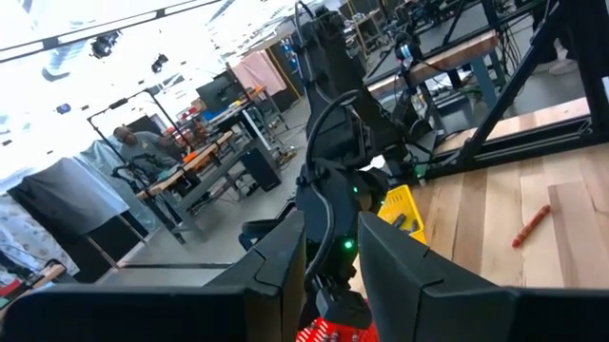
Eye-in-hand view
Point (242, 168) lies at roughly four hundred sixty-nine centimetres from the camera.
In camera coordinates, point (204, 48) has a depth of five hundred three centimetres.
The z-distance from the camera to point (128, 147) is three hundred fifty-eight centimetres.
Going straight from point (128, 147) to point (242, 168) covers one hundred fifty-eight centimetres.
Measured from the camera, point (261, 79) is five hundred twenty-one centimetres away.
From where the picture was taken, point (385, 324) is about eight centimetres away.
